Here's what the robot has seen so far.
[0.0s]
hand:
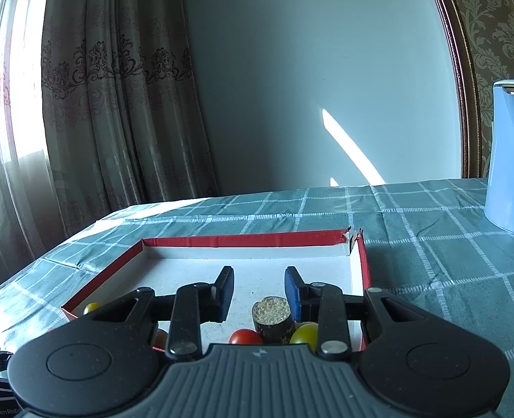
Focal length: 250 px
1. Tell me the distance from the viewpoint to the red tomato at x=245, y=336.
Approx. 187 millimeters
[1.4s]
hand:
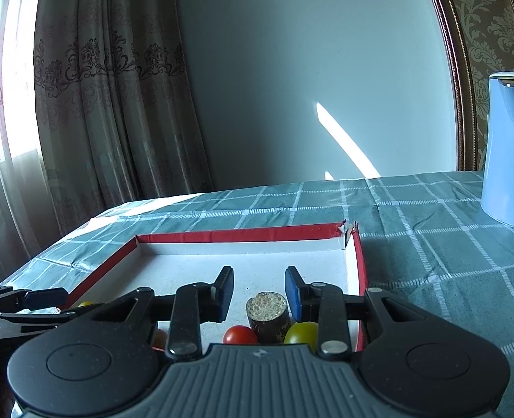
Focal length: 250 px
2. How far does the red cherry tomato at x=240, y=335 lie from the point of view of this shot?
Approx. 183 millimeters
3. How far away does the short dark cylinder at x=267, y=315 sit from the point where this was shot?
Approx. 187 millimeters
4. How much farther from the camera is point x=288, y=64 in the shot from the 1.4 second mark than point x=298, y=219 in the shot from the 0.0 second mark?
545 millimeters
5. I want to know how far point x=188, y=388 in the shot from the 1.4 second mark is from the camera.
Approx. 42 millimeters
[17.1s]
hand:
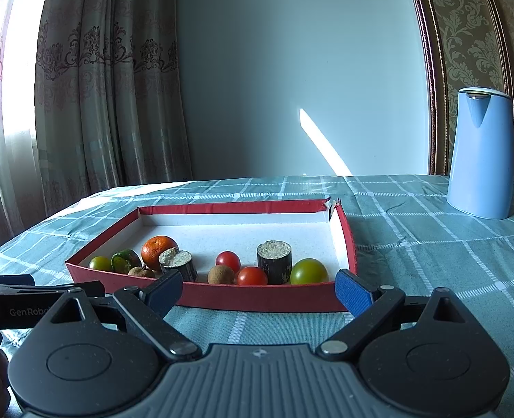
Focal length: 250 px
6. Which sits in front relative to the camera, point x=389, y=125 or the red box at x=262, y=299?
The red box at x=262, y=299
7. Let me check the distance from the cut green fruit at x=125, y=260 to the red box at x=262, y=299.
Approx. 155 millimeters
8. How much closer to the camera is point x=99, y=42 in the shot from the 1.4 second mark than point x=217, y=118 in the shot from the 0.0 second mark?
543 millimeters
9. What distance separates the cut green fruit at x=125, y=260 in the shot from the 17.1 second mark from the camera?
Approx. 250 millimeters
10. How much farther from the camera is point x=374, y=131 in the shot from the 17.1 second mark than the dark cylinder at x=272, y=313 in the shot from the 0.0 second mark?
774 millimeters
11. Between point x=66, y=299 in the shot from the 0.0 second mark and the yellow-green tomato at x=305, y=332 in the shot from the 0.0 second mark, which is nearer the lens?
The yellow-green tomato at x=305, y=332 in the shot from the 0.0 second mark
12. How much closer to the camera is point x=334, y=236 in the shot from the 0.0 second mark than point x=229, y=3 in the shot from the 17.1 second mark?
722 millimeters
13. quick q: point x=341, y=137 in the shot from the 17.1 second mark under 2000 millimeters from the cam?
Yes
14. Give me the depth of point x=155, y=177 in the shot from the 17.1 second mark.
Approx. 1263 millimeters
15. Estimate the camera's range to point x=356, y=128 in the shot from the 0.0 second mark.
Approx. 960 millimeters
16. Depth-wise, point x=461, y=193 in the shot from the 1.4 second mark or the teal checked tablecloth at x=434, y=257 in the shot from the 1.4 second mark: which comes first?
The teal checked tablecloth at x=434, y=257 in the shot from the 1.4 second mark
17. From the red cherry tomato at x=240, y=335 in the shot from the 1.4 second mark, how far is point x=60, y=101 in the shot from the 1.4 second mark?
Approx. 1120 millimeters
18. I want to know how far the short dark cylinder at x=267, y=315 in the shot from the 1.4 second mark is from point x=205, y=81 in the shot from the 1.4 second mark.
Approx. 1306 millimeters
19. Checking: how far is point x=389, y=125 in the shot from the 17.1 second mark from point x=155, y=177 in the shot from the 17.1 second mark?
Approx. 1143 millimeters
